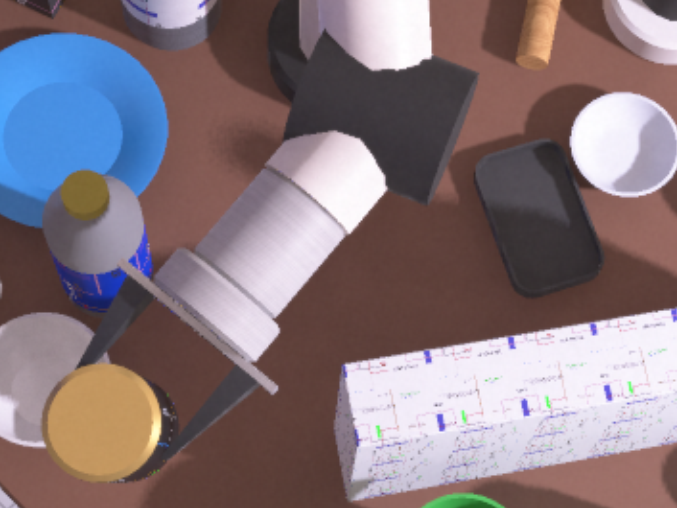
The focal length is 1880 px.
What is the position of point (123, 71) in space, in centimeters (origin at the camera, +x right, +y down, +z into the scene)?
(-16.0, -13.7, 141.8)

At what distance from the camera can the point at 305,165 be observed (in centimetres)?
110.1

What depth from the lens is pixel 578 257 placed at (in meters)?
1.394

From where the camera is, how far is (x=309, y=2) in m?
1.312

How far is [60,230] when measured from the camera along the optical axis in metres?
1.245

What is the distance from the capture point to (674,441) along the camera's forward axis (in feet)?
4.429

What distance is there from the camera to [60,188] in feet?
4.138

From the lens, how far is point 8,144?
1408 millimetres

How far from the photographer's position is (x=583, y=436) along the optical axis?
1.266 metres

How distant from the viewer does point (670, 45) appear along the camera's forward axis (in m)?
1.418
